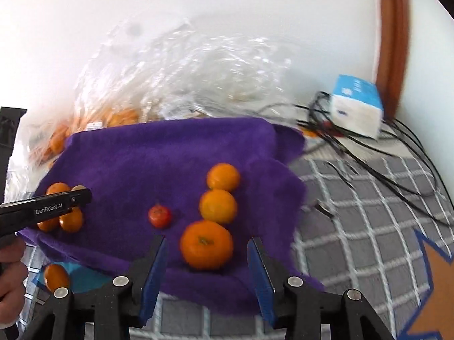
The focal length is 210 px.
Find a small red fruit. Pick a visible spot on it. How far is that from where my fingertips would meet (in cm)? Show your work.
Where the fingertips would meet: at (209, 246), depth ≈ 12.9 cm
Small red fruit: at (159, 216), depth ≈ 19.7 cm
Forward = object depth − fingertip depth = 19.7 − 12.9 = 6.8 cm
Right of the fingertips ≈ -4.8 cm
Down from the fingertips ≈ -1.0 cm
Total distance = √(forward² + right² + down²) = √(6.8² + (-4.8)² + (-1.0)²) = 8.4 cm
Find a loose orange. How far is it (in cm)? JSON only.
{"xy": [56, 278], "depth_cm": 15.9}
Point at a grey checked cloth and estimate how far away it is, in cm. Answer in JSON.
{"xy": [355, 229], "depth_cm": 16.4}
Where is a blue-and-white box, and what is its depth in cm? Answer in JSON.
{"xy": [356, 109], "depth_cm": 23.6}
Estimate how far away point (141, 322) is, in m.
0.061
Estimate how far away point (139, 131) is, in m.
0.293
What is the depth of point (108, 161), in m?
0.299
